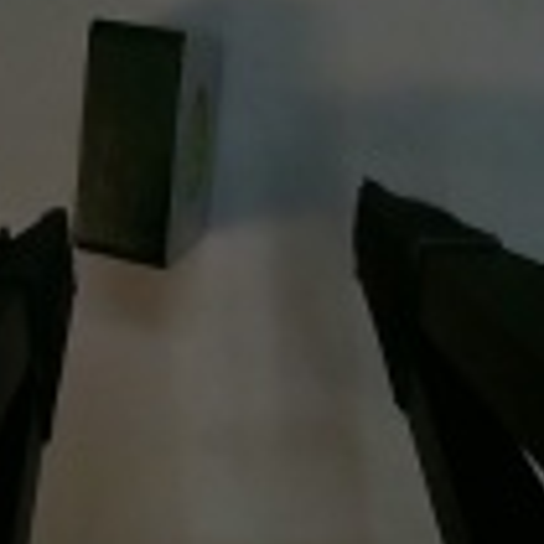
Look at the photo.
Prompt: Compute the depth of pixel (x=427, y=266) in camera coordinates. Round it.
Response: 12 centimeters

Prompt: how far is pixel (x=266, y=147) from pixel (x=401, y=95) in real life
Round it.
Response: 3 centimeters

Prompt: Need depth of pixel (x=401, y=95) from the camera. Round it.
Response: 19 centimeters

